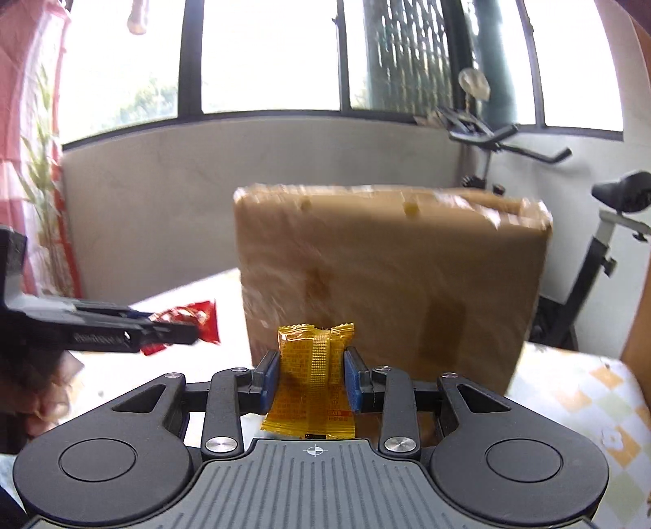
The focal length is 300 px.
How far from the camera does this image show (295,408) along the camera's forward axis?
0.420 ft

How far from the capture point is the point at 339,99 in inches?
50.51

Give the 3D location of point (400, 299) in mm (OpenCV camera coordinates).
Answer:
(65, 11, 216)

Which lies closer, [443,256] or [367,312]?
[443,256]

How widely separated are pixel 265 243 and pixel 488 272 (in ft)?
0.663

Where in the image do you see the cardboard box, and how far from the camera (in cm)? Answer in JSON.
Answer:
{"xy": [391, 285], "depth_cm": 21.8}

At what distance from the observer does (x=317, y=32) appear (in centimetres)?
113.7

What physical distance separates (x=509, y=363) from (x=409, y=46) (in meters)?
1.903

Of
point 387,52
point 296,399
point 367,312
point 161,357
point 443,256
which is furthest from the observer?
point 387,52

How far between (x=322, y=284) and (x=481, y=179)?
107.7cm

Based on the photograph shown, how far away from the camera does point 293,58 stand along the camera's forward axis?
1176mm

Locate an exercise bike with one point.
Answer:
(602,228)

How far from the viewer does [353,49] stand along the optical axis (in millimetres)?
1250

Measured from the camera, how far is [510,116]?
3.758 ft

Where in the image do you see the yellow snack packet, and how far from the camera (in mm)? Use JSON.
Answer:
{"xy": [313, 381], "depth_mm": 131}

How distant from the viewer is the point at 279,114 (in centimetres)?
124.6

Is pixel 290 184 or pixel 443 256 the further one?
pixel 290 184

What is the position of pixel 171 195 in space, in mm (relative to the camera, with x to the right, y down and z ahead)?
(-584, -370, 1139)

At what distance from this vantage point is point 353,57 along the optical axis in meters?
1.268

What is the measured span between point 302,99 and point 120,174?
0.900m

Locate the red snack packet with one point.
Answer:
(191, 317)
